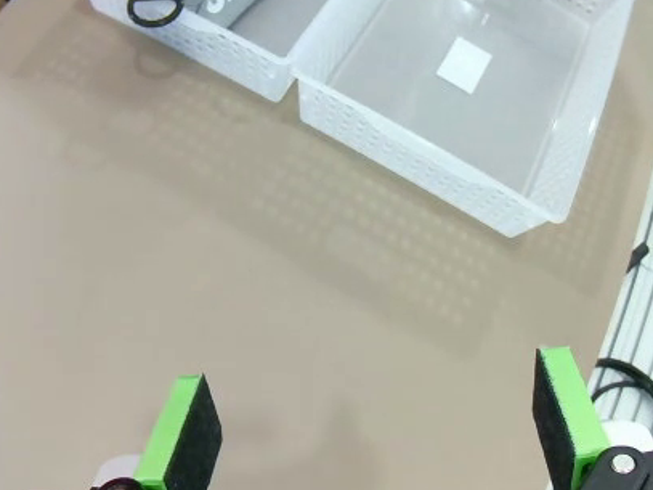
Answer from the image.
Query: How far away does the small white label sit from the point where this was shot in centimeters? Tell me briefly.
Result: Maybe 48.9 cm.
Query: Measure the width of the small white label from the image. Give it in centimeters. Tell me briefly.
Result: Somewhere near 3.5 cm.
